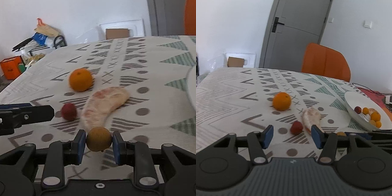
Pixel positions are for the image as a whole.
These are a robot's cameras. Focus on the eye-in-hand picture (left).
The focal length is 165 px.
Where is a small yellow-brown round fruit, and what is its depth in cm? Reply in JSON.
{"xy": [99, 139], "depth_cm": 12.3}
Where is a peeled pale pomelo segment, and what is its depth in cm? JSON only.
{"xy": [104, 105], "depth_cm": 21.6}
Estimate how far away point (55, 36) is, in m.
1.706
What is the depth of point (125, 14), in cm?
149.0
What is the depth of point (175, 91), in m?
0.226
